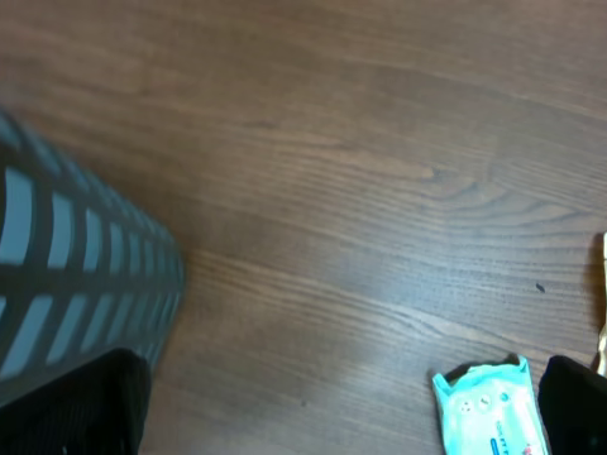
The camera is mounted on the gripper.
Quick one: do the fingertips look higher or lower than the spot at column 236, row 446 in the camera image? The fingertips are higher in the camera image.
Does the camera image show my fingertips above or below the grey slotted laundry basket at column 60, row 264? In the camera image, the fingertips are below the grey slotted laundry basket at column 60, row 264.
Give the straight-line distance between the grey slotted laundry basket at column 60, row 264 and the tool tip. The gap is 102 millimeters.
